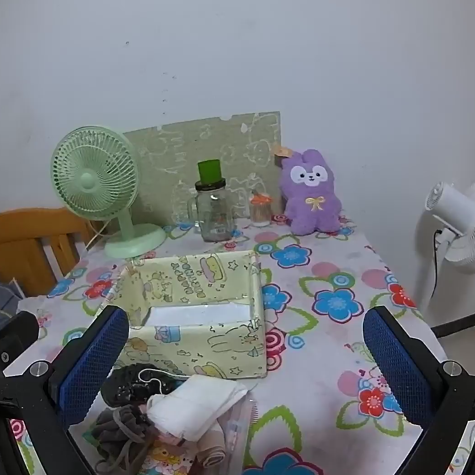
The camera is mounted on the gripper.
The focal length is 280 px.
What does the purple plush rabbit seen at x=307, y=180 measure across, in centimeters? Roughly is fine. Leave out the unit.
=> 12
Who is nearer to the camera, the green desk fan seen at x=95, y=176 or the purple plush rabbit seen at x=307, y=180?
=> green desk fan
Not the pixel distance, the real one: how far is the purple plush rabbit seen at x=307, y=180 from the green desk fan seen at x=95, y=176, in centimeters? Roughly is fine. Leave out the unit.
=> 47
